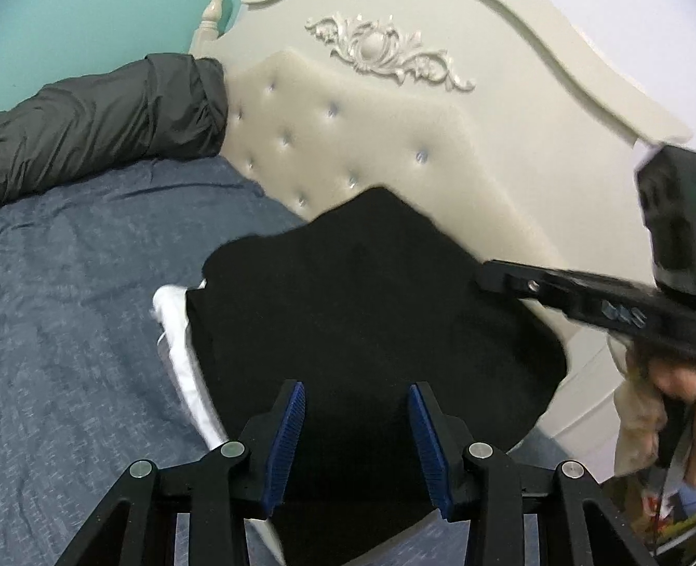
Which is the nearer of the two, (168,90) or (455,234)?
(455,234)

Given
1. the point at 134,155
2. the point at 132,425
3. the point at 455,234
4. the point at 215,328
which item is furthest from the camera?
the point at 134,155

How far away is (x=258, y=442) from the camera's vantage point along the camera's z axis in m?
0.077

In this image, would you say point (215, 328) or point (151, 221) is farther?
point (151, 221)

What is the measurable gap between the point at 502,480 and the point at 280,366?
0.125 m

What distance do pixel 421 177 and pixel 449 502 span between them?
473mm

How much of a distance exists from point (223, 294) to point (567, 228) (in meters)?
0.426

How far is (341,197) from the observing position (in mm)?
578

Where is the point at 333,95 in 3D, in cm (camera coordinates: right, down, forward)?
(-2.9, -34.3, 51.8)

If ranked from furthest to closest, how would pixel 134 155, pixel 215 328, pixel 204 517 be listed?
pixel 134 155 > pixel 215 328 > pixel 204 517

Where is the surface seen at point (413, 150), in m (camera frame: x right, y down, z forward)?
(0.100, -0.207, 0.466)

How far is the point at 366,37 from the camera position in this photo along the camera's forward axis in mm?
450

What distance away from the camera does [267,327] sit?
180 mm

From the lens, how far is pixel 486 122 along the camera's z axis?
39.3 cm

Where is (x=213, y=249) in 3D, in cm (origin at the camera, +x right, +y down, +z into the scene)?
(-23.4, -6.2, 52.9)

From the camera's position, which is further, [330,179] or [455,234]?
[330,179]

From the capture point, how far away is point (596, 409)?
382 millimetres

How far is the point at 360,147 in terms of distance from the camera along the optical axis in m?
0.520

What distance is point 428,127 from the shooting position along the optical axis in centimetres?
44.0

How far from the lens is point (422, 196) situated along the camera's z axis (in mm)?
480

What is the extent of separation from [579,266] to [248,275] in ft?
1.379

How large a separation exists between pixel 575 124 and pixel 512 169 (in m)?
0.119

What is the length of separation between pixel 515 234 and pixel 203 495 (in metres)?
0.458
